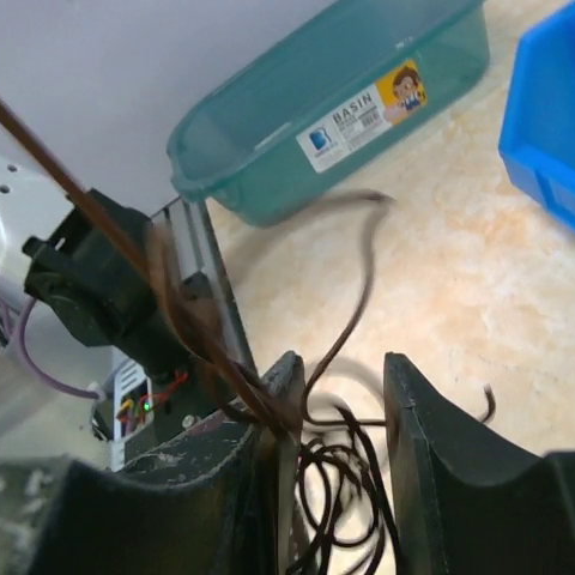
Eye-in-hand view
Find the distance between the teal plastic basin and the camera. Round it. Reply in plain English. It's 45 centimeters away.
